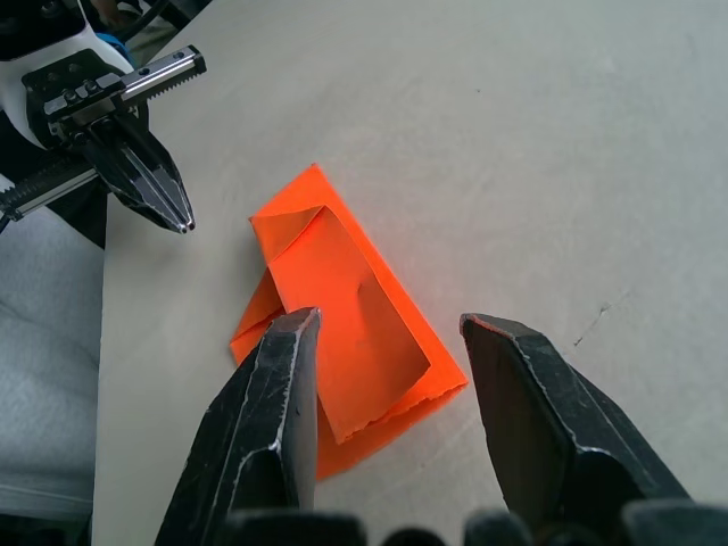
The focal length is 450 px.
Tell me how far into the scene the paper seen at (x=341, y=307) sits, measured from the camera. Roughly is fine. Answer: Roughly 15 cm
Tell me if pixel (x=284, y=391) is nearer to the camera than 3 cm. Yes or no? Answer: No
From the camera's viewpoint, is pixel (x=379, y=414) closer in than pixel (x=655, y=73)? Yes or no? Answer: Yes
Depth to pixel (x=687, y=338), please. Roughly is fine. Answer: Roughly 11 cm
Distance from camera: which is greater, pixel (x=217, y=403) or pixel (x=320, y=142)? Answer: Pixel (x=320, y=142)
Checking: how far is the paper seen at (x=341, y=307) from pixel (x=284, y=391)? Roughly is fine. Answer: Roughly 8 cm
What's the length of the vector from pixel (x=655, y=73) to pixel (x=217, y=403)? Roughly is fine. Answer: Roughly 18 cm
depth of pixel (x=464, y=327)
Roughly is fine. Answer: Roughly 11 cm
